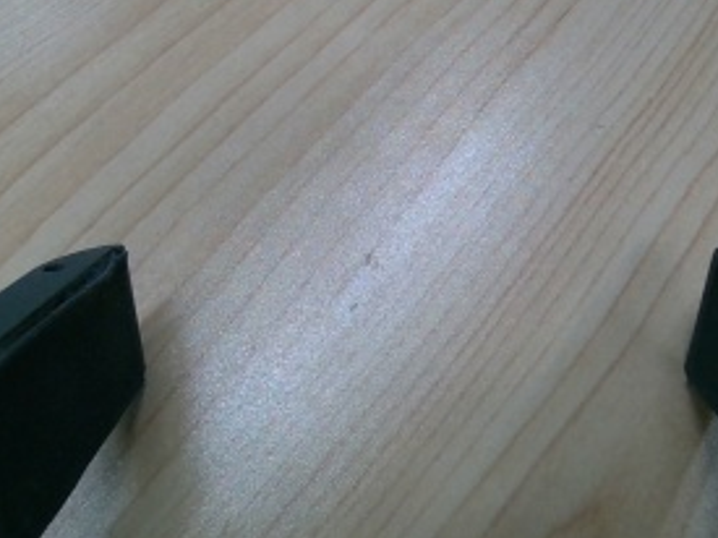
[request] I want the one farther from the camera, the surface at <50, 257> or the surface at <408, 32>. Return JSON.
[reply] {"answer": "surface at <408, 32>"}
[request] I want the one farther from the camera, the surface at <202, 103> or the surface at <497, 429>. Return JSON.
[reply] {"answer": "surface at <202, 103>"}
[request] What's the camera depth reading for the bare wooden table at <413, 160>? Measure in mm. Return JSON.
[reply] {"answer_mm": 113}
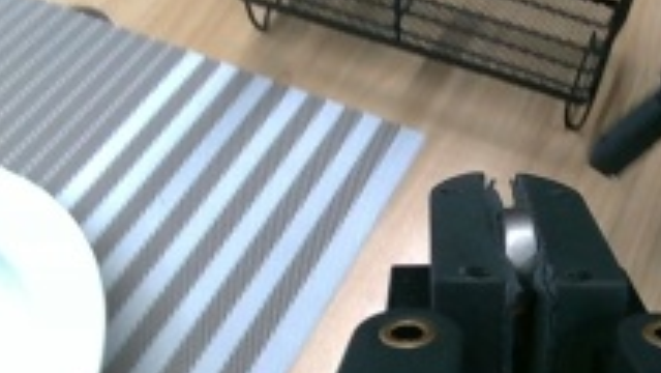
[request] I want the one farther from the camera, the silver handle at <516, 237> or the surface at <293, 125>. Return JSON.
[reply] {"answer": "surface at <293, 125>"}
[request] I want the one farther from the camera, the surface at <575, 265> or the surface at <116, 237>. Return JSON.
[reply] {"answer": "surface at <116, 237>"}
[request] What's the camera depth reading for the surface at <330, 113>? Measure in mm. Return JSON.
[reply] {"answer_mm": 373}
